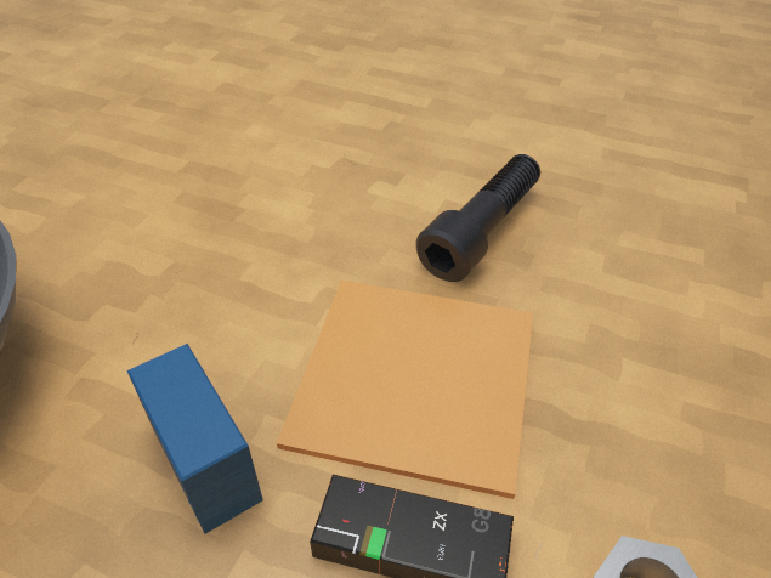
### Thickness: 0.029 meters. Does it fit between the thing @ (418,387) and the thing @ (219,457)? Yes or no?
no

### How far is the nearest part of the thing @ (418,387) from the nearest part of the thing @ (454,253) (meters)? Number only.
0.011

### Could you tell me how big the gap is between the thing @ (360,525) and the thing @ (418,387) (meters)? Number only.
0.012

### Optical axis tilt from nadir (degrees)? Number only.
44

